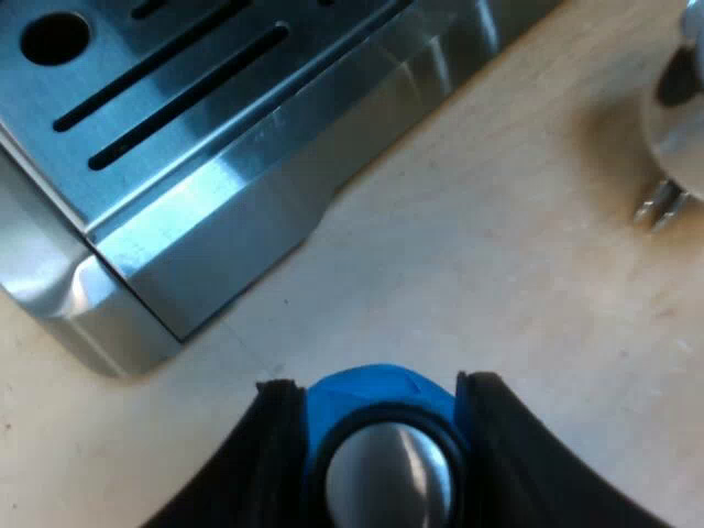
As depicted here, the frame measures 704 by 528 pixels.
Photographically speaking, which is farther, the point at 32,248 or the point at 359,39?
the point at 359,39

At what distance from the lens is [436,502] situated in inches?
3.54

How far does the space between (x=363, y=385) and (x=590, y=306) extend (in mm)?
110

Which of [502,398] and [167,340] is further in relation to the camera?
[167,340]

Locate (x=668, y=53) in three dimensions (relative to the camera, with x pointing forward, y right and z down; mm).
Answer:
(260, 119, -88)

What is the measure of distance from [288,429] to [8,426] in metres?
0.14

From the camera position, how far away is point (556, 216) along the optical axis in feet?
0.77

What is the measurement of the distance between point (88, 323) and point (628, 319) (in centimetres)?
16.7

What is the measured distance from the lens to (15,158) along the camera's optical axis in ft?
0.57

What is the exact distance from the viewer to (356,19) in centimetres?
19.1

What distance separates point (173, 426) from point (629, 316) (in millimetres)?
152

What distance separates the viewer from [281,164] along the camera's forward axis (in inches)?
7.21

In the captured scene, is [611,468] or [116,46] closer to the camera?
[116,46]

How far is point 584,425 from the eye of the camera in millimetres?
211

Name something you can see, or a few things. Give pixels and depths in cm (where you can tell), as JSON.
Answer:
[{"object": "espresso machine", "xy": [220, 166], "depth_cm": 17.7}, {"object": "blue tamper", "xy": [363, 396]}, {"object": "pale wooden counter", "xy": [495, 275], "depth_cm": 22.7}]

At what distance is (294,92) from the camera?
0.18 m

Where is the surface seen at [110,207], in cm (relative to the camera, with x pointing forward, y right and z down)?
(16.9, -6.3, -1.8)

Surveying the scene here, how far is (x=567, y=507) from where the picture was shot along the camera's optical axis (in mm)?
76
